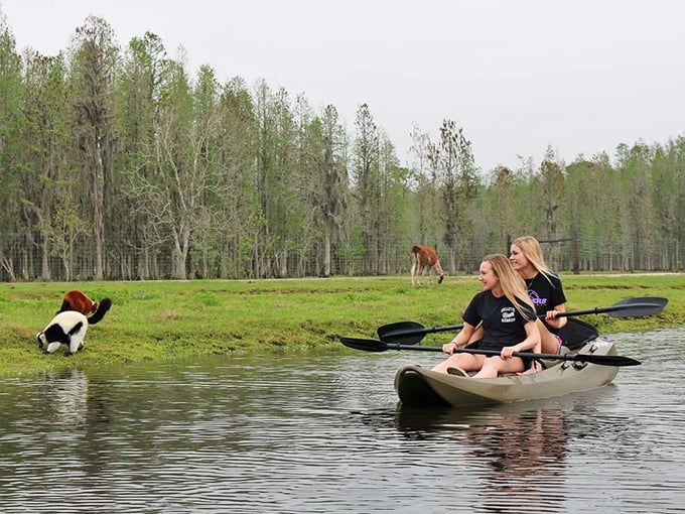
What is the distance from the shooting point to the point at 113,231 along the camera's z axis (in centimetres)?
6206

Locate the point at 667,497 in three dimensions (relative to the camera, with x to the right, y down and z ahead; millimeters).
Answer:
(2458, 1818, 7730)

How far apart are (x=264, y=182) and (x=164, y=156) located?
12.6 metres

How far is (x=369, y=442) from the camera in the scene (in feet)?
34.3

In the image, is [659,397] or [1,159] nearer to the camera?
[659,397]

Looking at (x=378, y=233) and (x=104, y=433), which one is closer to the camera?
(x=104, y=433)

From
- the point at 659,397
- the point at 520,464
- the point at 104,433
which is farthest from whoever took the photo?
the point at 659,397

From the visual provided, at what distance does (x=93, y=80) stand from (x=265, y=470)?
163 ft

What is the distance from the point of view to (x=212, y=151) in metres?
61.2

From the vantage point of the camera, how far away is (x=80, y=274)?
60.2 m

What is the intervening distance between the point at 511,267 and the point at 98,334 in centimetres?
993

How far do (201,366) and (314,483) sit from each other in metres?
9.87

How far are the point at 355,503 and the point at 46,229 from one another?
5062cm

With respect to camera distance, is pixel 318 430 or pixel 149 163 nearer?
pixel 318 430

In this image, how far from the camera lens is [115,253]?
60.6 m

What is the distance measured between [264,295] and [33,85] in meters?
31.8

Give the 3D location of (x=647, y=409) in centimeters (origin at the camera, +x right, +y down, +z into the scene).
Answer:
(377, 189, 1265)

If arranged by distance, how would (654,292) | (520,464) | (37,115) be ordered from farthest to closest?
(37,115) > (654,292) > (520,464)

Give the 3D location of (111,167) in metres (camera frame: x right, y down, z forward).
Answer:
(-13.79, -5.32, 60.94)

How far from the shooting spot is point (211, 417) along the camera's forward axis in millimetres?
12164

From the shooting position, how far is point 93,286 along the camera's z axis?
37.7 m

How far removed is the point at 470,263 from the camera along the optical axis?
7281cm

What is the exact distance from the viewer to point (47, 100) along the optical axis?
56.9m
